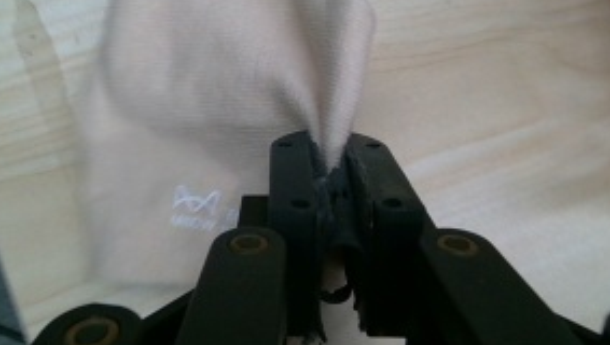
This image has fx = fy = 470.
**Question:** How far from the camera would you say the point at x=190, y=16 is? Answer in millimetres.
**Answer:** 117

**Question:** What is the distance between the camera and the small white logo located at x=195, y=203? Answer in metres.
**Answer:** 0.124

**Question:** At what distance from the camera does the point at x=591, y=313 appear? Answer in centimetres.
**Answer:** 15.8

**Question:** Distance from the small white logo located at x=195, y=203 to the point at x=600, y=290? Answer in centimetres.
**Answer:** 13.3

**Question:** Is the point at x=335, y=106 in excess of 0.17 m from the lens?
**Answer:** Nope.

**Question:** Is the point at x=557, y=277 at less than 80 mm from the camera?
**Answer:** Nope.

